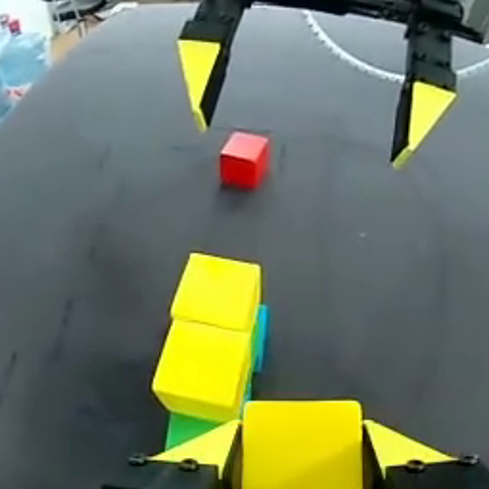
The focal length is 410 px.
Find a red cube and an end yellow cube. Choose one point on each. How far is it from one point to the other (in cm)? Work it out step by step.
Red cube: pixel (246, 154), depth: about 29.5 cm
End yellow cube: pixel (219, 288), depth: about 16.2 cm
Difference in the image plane: about 9.7 cm
Depth difference = 29.5 - 16.2 = 13.3 cm
Straight-line distance = sqrt(difference in the image plane^2 + depth difference^2) = sqrt(9.7^2 + 13.3^2) = 16.5 cm
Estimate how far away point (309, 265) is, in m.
0.281
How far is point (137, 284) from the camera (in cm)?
25.9
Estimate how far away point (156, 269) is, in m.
0.267
